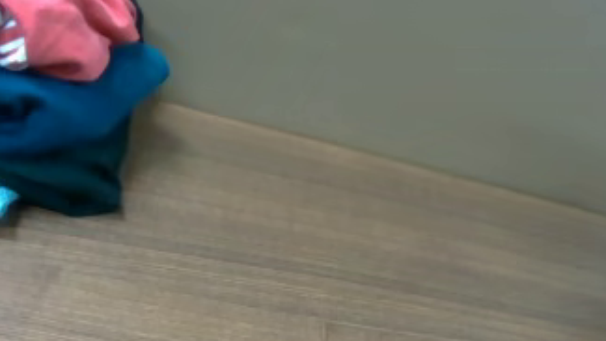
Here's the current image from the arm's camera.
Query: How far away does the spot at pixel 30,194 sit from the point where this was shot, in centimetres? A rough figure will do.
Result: Approx. 39 centimetres
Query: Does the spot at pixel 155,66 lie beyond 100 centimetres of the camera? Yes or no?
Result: No
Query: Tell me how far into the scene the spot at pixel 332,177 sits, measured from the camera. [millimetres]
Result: Approx. 561 millimetres
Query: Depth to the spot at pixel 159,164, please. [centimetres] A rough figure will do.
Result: Approx. 49 centimetres
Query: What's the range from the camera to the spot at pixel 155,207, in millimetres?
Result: Approx. 439 millimetres
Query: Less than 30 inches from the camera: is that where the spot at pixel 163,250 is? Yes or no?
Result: Yes
